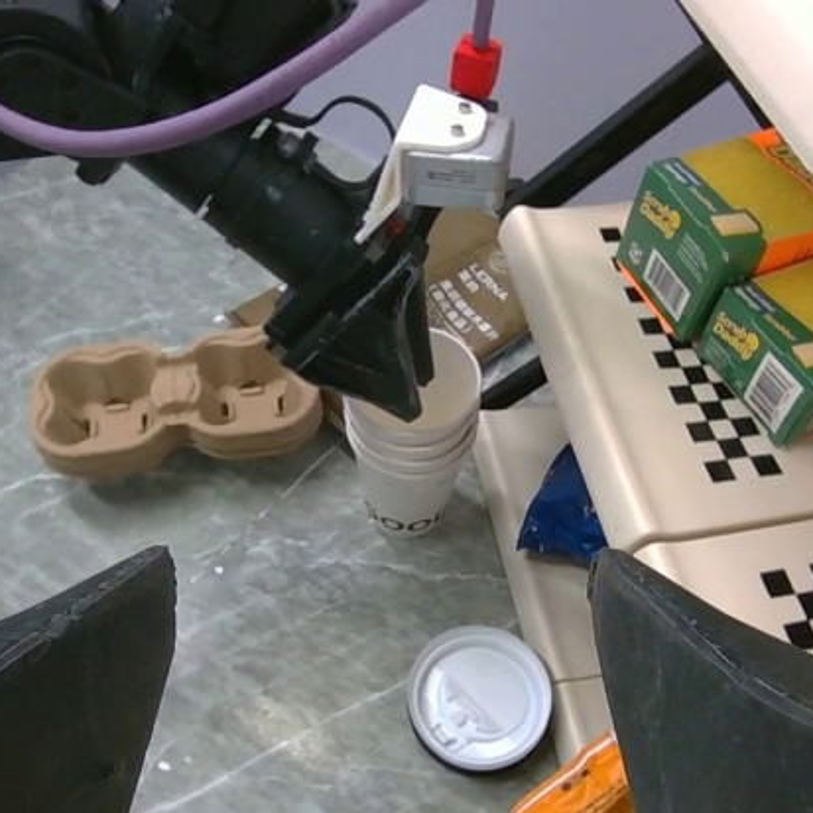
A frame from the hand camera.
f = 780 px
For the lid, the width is 9.2 centimetres.
